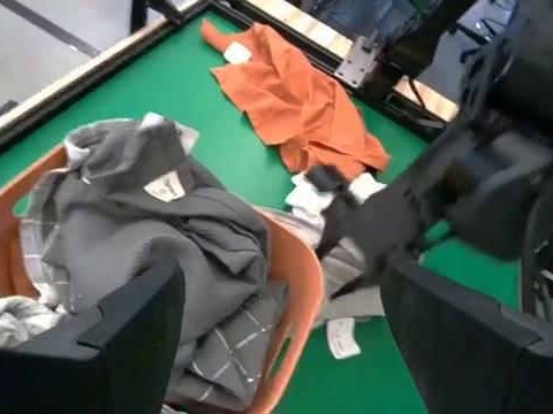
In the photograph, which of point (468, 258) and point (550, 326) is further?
point (468, 258)

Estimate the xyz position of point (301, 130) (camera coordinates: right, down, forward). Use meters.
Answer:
(0.039, -0.124, 0.612)

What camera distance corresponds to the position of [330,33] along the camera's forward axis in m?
0.851

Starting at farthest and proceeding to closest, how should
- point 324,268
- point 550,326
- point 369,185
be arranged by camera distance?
1. point 369,185
2. point 324,268
3. point 550,326

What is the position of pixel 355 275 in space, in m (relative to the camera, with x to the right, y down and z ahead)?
(0.088, 0.077, 0.426)

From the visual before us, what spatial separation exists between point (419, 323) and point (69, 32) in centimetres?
230.4

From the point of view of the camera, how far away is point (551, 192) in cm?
25.5

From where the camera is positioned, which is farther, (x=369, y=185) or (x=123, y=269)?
(x=369, y=185)

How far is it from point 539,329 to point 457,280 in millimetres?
579

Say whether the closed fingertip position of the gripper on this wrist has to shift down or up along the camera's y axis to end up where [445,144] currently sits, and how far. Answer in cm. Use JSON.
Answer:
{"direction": "up", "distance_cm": 7.2}

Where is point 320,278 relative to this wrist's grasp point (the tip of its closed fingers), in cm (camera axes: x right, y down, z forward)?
(3.9, 4.6, 23.9)

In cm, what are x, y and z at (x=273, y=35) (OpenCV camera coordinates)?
(-0.6, -31.6, 68.7)

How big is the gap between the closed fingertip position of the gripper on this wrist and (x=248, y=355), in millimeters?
215

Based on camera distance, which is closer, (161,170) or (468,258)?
(161,170)

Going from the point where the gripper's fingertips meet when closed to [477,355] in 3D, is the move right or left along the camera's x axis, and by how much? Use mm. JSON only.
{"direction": "right", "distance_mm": 35}

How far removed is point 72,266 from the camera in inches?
11.01

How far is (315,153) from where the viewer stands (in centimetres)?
57.0

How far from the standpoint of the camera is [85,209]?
0.310 m

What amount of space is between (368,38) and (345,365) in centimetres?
70.3

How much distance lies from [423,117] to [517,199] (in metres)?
0.563

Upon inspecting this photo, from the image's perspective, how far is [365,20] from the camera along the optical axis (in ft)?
9.354

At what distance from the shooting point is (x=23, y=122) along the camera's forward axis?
0.447 meters

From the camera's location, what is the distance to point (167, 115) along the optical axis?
1.816 ft

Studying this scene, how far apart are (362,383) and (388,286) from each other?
1.276ft

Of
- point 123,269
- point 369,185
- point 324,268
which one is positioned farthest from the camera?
point 369,185

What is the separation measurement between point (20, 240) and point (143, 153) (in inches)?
5.63

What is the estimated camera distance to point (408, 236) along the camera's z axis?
0.310 m
